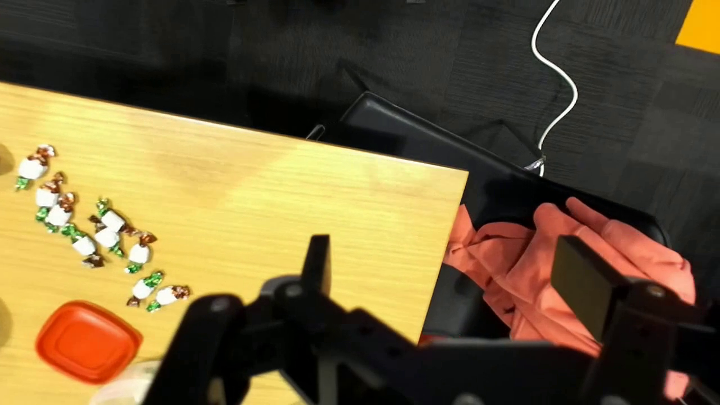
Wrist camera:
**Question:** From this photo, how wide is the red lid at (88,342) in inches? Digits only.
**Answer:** 4.4

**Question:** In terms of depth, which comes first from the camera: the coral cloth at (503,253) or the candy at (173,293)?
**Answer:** candy

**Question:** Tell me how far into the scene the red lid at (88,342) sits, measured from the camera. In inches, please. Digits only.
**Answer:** 21.5

